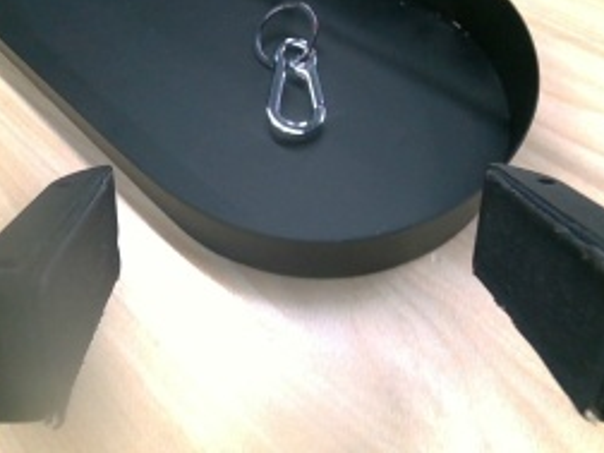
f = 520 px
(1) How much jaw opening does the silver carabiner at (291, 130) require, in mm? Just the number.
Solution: 20
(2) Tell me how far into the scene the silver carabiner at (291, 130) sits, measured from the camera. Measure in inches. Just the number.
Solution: 8.0
